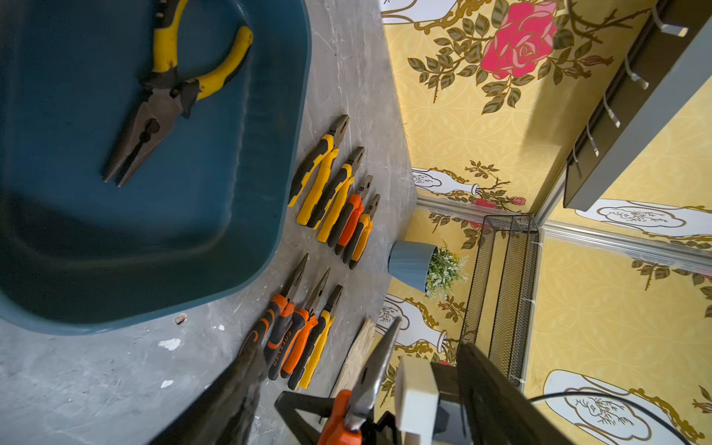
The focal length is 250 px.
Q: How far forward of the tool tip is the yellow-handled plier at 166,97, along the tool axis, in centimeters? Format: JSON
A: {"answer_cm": 13.2}
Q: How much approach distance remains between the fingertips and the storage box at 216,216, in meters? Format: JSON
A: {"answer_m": 0.152}
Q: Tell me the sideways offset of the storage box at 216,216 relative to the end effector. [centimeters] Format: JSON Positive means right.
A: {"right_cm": -13.7}
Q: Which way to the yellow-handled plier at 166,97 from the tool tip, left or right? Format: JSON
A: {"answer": "left"}
